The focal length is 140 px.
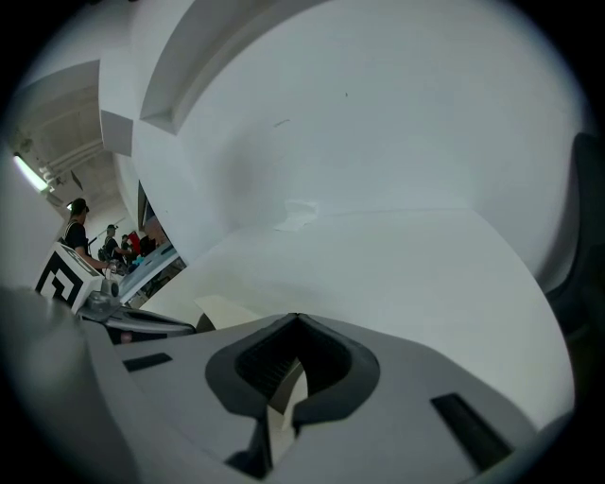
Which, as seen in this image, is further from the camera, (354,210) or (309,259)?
(354,210)

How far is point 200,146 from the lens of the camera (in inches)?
17.94

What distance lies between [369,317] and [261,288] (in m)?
0.169

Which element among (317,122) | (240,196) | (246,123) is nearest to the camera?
(317,122)

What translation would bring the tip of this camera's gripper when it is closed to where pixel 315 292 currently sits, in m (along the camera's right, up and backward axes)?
(0.026, -0.017, -0.085)

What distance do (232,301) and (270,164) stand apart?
374 millimetres

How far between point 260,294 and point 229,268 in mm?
149

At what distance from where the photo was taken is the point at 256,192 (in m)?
0.471

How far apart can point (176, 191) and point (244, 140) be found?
449 millimetres

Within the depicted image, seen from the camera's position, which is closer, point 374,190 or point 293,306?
point 293,306

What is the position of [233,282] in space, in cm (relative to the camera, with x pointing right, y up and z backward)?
(-13.9, -8.1, -26.8)

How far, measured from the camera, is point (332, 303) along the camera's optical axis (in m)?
0.167

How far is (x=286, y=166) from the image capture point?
37.2 centimetres

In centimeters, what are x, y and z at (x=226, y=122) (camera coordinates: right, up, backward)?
(-24.7, 39.6, -35.5)

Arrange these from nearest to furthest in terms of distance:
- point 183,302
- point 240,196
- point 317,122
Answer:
point 183,302, point 317,122, point 240,196

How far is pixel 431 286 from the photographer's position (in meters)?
0.132

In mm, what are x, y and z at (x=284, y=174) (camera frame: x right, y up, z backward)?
(-50, 198, -390)

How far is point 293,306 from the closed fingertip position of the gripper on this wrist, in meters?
0.081

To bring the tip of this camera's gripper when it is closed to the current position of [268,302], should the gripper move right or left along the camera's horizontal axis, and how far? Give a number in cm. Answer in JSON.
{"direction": "left", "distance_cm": 4.1}

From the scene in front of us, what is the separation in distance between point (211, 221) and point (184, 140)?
1.420 feet

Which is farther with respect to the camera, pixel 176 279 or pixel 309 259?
pixel 176 279

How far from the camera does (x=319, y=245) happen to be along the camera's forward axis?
0.949ft

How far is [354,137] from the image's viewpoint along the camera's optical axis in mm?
262

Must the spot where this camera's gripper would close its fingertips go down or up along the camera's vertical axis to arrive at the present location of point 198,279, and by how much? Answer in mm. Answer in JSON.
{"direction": "down", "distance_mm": 43}

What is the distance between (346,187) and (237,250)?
0.346 m

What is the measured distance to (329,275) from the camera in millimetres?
210

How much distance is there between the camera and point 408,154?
0.231m
